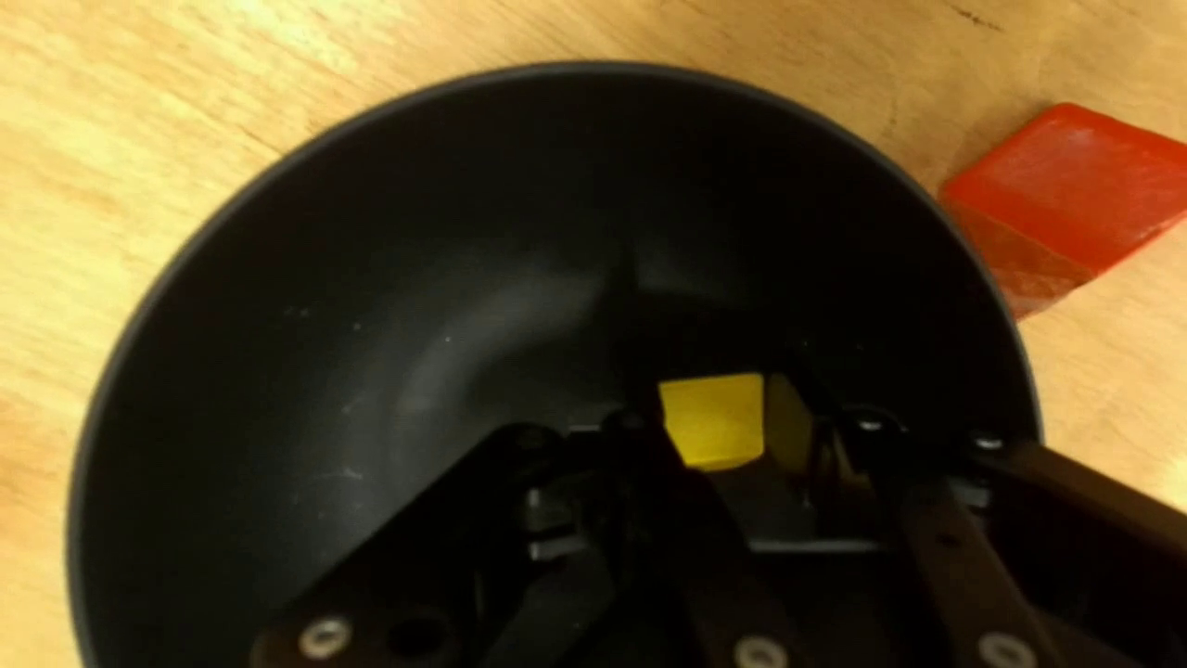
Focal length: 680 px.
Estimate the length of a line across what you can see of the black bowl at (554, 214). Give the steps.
Physical size ~ 13.9 cm
Opposite edges: (80, 448), (935, 205)
Size in the image = sqrt((935 - 80)**2 + (448 - 205)**2) = 889 px
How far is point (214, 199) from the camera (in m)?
0.16
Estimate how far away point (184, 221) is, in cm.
16.0
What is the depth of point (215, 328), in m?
0.11
